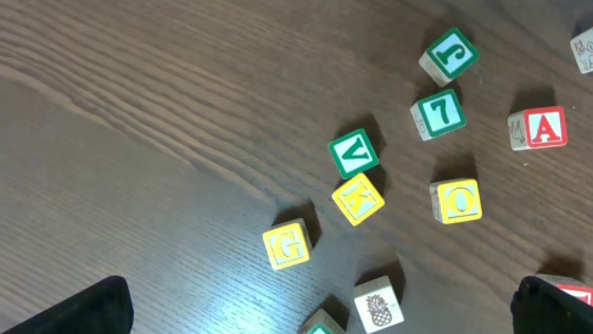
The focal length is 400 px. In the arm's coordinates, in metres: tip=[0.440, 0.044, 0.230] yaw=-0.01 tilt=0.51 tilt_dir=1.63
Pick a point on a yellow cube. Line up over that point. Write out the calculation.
Yellow cube: at (357, 198)
Where the gripper would land: (328, 215)
Error right in the picture ≈ 0.022 m
Error up in the picture ≈ 0.016 m
Picture right, in the arm's axes = (cos(yaw), sin(yaw)) = (cos(-0.01), sin(-0.01)) = (1.000, -0.010)
Picture up, in the arm's axes = (-sin(yaw), cos(yaw)) = (0.010, 1.000)
Move = error right × picture right + error up × picture up = 0.022 × (1.000, -0.010) + 0.016 × (0.010, 1.000) = (0.022, 0.016) m
Goal = tip + move = (0.440, 0.044) + (0.022, 0.016) = (0.462, 0.060) m
Distance to move = √(0.022² + 0.016²) = 0.027 m
Lined up to begin with (within 0.02 m)? 0.027 ≥ 0.02, so no
